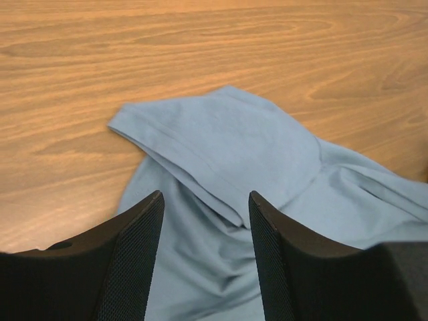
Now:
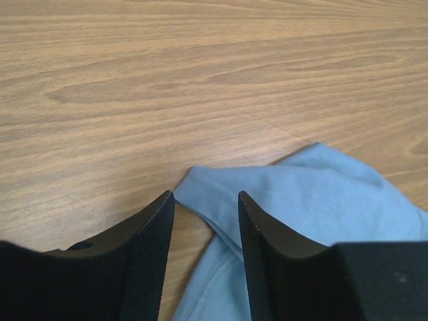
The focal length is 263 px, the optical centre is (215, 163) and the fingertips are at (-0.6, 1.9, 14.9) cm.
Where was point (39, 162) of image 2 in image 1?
out of view
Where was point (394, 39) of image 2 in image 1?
[289, 14]
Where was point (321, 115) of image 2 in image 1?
[231, 68]
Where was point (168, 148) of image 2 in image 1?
[103, 91]
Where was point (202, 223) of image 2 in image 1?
[134, 146]
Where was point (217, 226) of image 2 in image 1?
[145, 146]
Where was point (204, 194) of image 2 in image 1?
[133, 121]
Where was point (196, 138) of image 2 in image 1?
[127, 84]
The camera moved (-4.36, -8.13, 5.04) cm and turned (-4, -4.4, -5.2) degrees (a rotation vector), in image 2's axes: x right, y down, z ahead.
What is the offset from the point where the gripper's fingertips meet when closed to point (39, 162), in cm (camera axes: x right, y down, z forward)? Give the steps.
Match in image 1: out of view, so can't triangulate
Estimated depth ≈ 17.0 cm
Right of the camera ≈ -11.6 cm
Down from the camera ≈ -0.1 cm
Offset = (right, down, depth) - fingertips = (-11.6, -0.1, 17.0) - (-0.6, 1.9, 14.9) = (-11.0, -2.0, 2.1) cm
Would closing now pinch that exact spot? no
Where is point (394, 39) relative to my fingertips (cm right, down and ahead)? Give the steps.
Match in image 1: (289, 14)
Lens distortion: small
Corrected for the turn = (289, 14) rotated by (4, 4.4, 5.2) degrees = (330, -7)
Shift in x = 330 - 394 = -64 px
Pixels from centre = 330 - 215 = 115 px
Depth = (focal length · move right - pixels from centre · move ahead) / shift = (263 · (-4.36) - 115 · 5.04) / (-64) = (-1146.68 - 579.6) / (-64) = -1726.28 / (-64) = 27.0 cm
Right of the camera ≈ 18.7 cm
Down from the camera ≈ -12.9 cm
Offset = (right, down, depth) - fingertips = (18.7, -12.9, 27.0) - (-0.6, 1.9, 14.9) = (19.3, -14.8, 12.1) cm
Would closing now pinch that exact spot? no
